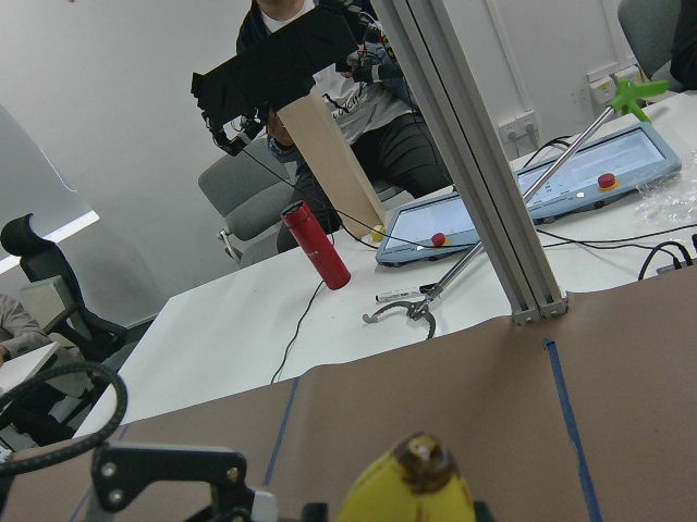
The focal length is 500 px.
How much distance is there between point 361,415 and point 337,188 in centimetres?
72.4

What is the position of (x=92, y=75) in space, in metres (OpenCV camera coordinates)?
(-1.294, -0.924, 2.522)

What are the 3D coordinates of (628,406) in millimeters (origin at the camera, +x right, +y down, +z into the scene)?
(283, 149, 510)

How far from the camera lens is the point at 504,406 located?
0.58 meters

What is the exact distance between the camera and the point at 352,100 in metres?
1.58

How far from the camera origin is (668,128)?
3.422 feet

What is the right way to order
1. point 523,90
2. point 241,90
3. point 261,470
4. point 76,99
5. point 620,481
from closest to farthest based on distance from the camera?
point 620,481 → point 261,470 → point 241,90 → point 523,90 → point 76,99

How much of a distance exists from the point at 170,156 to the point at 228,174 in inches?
16.88

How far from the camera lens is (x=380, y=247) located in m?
1.19

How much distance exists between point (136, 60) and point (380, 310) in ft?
6.89

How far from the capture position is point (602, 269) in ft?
2.70

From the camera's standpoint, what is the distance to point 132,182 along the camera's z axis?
283.3cm

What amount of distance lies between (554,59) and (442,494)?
8.095ft

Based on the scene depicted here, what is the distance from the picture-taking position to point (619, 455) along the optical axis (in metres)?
0.48

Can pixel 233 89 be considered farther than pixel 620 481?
Yes

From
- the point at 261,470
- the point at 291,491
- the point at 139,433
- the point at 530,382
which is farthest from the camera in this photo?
the point at 139,433

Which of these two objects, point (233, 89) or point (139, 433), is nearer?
point (139, 433)

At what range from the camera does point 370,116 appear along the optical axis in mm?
1622

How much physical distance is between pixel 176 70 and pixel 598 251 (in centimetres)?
223.8

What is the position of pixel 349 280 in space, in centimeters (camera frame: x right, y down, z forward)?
(-0.2, 5.0, 120.3)

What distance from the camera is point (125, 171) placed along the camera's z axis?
9.181 ft

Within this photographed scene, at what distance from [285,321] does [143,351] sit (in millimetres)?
541

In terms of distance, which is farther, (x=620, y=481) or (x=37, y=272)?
(x=37, y=272)
